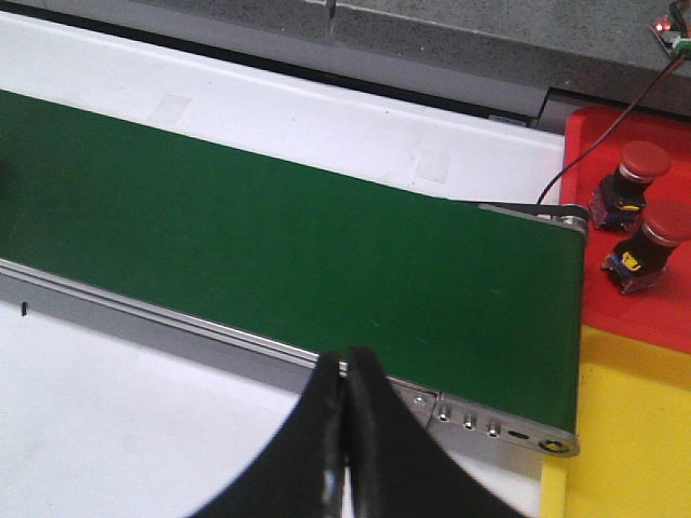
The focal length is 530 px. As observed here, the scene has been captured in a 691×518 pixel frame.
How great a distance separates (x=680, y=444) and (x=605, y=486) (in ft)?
0.211

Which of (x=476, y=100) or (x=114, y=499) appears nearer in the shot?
(x=114, y=499)

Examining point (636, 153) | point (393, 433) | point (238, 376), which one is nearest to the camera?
point (393, 433)

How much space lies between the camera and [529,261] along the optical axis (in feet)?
1.184

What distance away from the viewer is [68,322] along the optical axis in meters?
0.403

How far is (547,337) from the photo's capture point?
0.327m

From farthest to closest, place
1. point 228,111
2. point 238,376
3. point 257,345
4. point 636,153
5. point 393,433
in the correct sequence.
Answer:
point 228,111 > point 636,153 > point 238,376 > point 257,345 > point 393,433

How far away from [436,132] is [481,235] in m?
0.205

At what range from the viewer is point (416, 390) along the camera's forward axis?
30.7 cm

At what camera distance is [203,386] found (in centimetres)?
37.5

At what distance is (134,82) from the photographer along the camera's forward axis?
0.582 metres

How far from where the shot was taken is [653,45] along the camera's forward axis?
482 millimetres

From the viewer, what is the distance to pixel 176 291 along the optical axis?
34.1cm

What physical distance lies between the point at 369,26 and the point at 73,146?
0.288 metres

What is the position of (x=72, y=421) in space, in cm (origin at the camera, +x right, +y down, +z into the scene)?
(-18.0, 11.7, 35.9)

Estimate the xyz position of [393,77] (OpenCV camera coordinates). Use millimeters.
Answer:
(55, -180, 565)

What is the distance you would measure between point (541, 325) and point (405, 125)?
0.285m

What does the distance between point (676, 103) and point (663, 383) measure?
0.255m

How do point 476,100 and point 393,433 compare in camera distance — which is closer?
point 393,433

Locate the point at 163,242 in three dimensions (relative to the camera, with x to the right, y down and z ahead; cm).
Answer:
(-12.2, -0.3, 36.5)

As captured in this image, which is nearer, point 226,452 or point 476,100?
point 226,452

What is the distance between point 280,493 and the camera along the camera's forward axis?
6.5cm

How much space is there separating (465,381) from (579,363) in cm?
7.1
